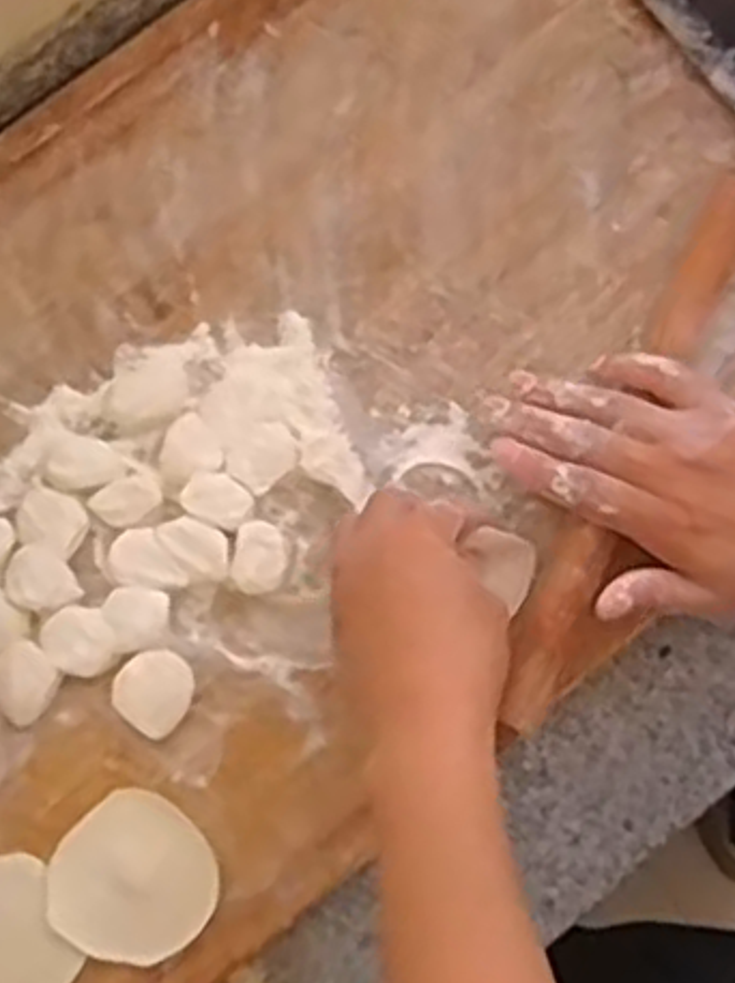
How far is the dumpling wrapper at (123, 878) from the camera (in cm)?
57.3
